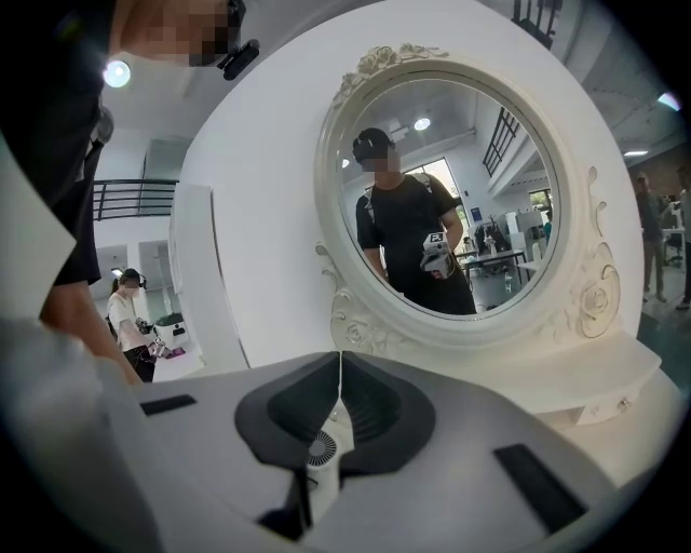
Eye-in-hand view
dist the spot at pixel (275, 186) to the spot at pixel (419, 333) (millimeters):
583
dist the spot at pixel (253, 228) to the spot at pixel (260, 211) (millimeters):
87
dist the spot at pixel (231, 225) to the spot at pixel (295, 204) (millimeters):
509
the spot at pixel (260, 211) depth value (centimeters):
54.5
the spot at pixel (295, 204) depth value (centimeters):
44.0
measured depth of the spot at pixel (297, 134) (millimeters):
402
